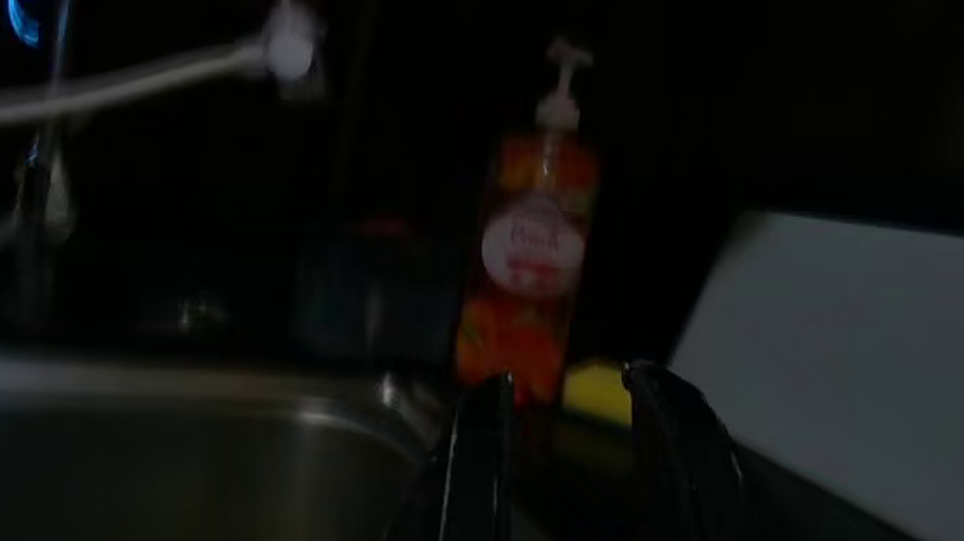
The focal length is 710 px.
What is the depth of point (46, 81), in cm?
49.7
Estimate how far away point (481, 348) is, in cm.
57.5
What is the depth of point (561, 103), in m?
0.57
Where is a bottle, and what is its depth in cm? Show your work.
Location: (542, 185)
Edge pixels: (482, 211), (586, 231)
Apparent span = √((586 - 482)² + (231 - 211)²) = 106 px
Physical span ≈ 8.5 cm
Depth = focal length · physical span / apparent span = 710 · 8.5 / 106 = 56.9 cm
